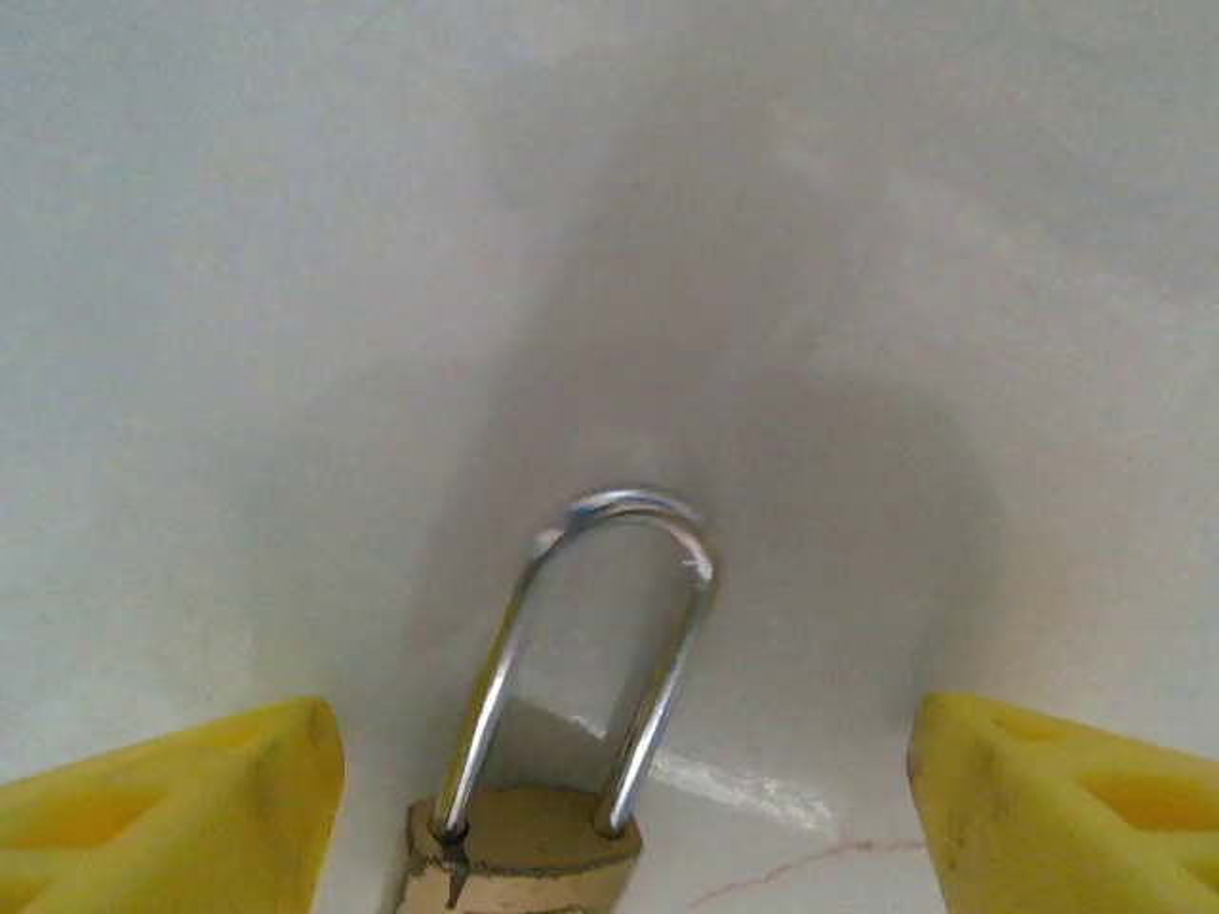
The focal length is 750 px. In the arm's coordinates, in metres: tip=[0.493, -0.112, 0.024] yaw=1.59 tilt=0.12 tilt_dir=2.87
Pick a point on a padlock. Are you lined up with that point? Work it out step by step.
Padlock: pixel (553, 762)
Where the gripper would land: (622, 731)
Offset right in the picture ≈ -0.009 m
Offset up in the picture ≈ -0.007 m
Picture right, in the arm's axes = (cos(yaw), sin(yaw)) = (cos(1.59), sin(1.59)) = (-0.019, 1.000)
Picture up, in the arm's axes = (-sin(yaw), cos(yaw)) = (-1.000, -0.019)
Move = offset right × picture right + offset up × picture up = -0.009 × (-0.019, 1.000) + (-0.007) × (-1.000, -0.019) = (0.007, -0.009) m
New position = tip + move = (0.493, -0.112) + (0.007, -0.009) = (0.500, -0.121) m
Length of the move = √(0.007² + (-0.009)²) = 0.011 m
Lined up (within 0.02 m)? 0.011 < 0.02, so yes
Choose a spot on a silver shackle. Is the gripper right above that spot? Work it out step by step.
Silver shackle: pixel (619, 572)
Where the gripper would land: (622, 731)
Offset right in the picture ≈ -0.001 m
Offset up in the picture ≈ 0.022 m
Picture right, in the arm's axes = (cos(yaw), sin(yaw)) = (cos(1.59), sin(1.59)) = (-0.019, 1.000)
Picture up, in the arm's axes = (-sin(yaw), cos(yaw)) = (-1.000, -0.019)
Move = offset right × picture right + offset up × picture up = -0.001 × (-0.019, 1.000) + 0.022 × (-1.000, -0.019) = (-0.022, -0.001) m
New position = tip + move = (0.493, -0.112) + (-0.022, -0.001) = (0.471, -0.113) m
Length of the move = √((-0.022)² + (-0.001)²) = 0.022 m
Lined up (within 0.02 m)? 0.022 ≥ 0.02, so no
